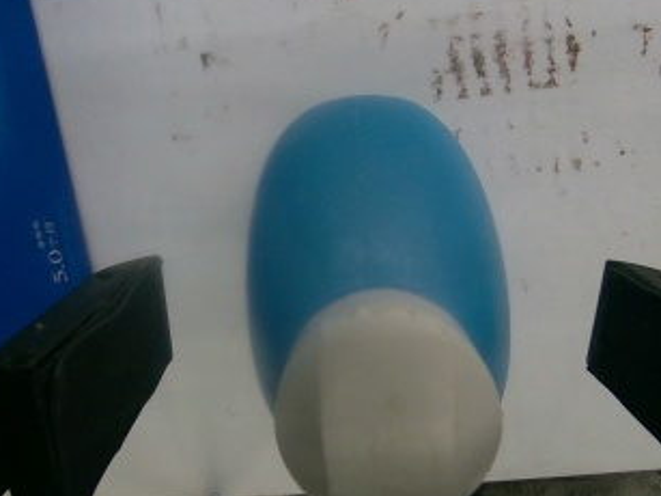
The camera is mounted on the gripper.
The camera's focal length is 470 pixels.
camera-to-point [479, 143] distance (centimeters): 23.8
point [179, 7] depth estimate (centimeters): 23.0
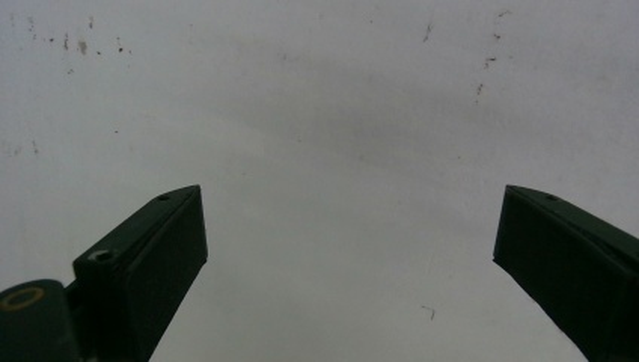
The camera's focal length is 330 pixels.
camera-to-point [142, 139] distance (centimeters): 17.3
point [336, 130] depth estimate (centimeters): 15.1
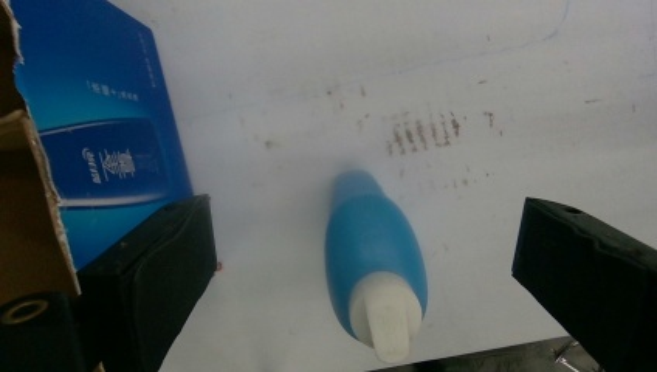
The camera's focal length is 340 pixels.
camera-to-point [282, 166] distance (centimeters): 32.9
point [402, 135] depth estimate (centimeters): 32.4
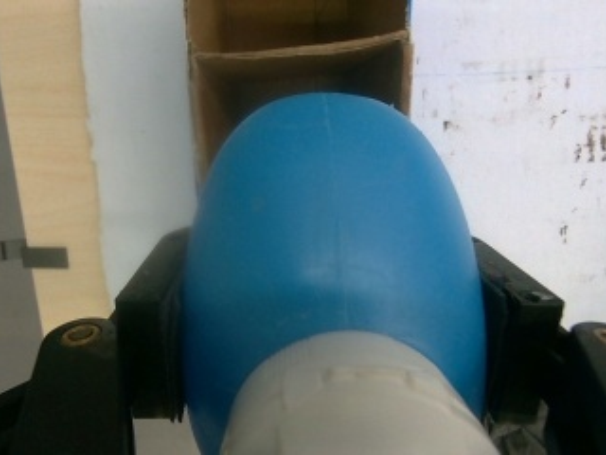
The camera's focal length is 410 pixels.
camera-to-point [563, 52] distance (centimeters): 34.9
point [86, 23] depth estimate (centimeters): 33.0
